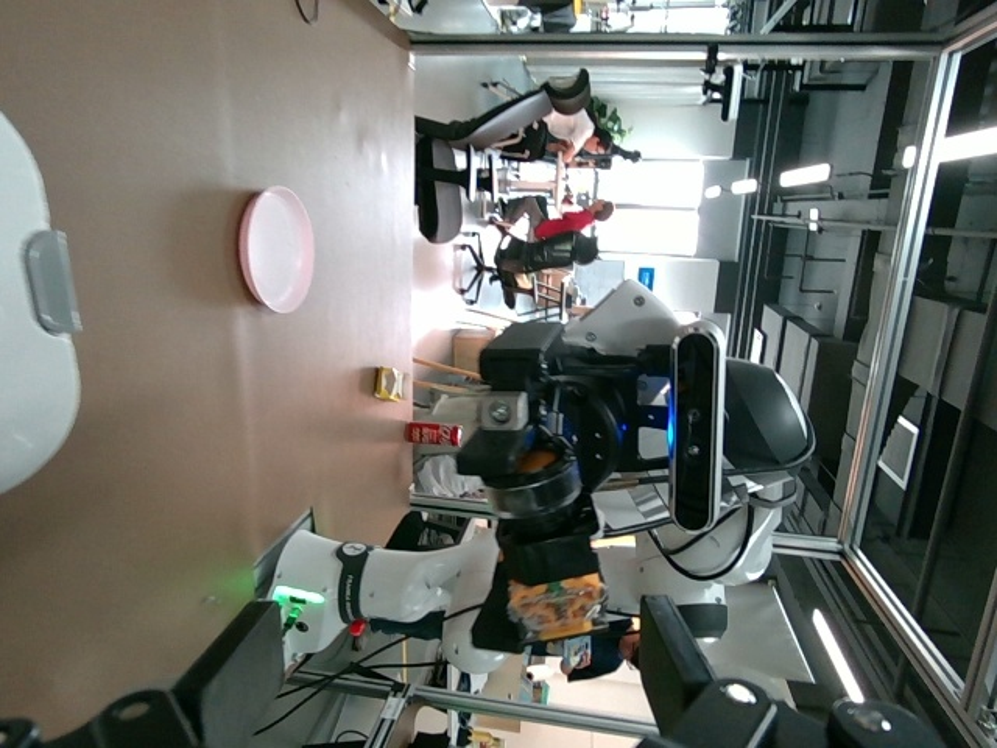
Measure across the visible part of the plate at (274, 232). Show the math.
Actual span: about 17.8 cm
Edges: (277, 187), (277, 310)
Span in the image = 310 - 187 = 123 px
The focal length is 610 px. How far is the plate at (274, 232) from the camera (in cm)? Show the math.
Depth = focal length * actual span / span in the image = 610 * 17.8 / 123 = 88.3 cm
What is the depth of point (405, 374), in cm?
152.4
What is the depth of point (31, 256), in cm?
35.1
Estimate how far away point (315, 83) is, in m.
0.974
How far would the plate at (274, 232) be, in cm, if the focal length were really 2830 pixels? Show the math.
Depth = focal length * actual span / span in the image = 2830 * 17.8 / 123 = 409.5 cm
